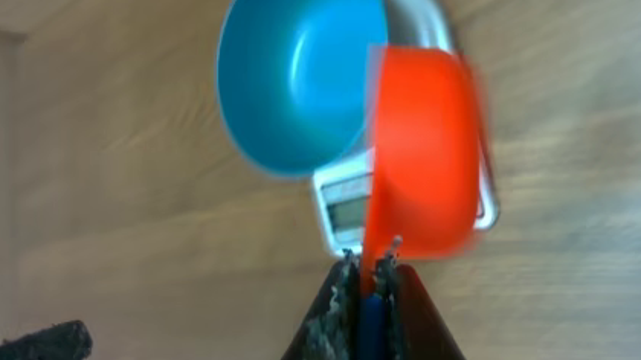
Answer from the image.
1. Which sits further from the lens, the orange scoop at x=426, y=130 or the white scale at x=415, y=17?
the white scale
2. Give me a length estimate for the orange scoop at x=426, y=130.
5 cm
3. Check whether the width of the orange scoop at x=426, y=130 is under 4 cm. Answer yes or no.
yes
